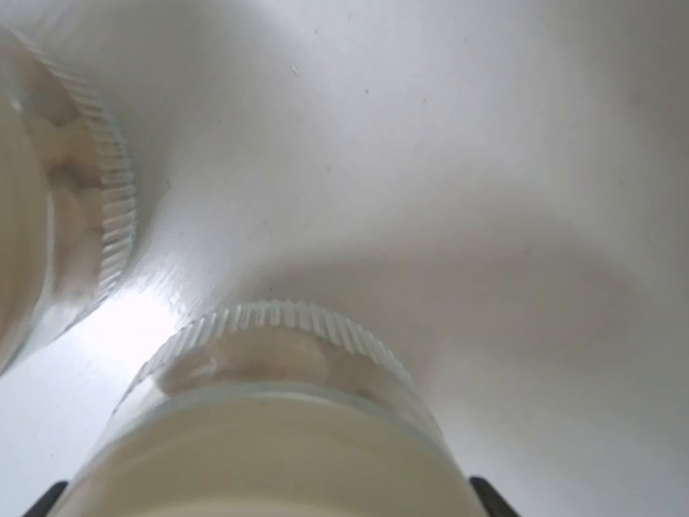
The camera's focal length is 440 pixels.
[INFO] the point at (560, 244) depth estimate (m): 0.146
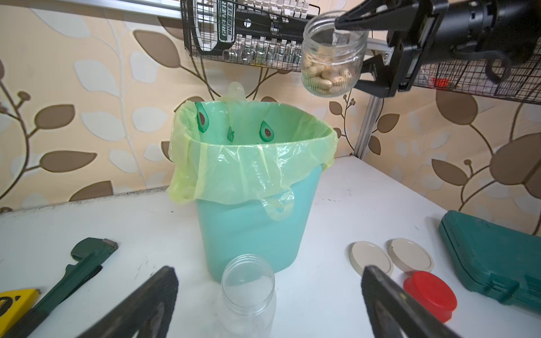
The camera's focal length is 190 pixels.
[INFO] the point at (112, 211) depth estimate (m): 0.458
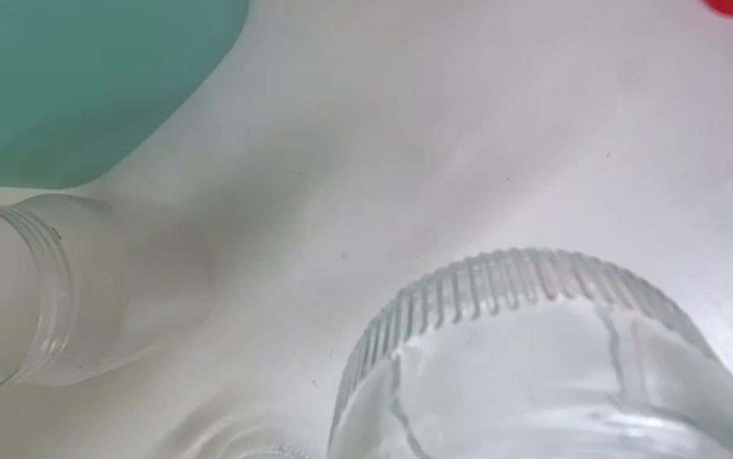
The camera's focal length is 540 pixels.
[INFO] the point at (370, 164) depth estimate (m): 0.277
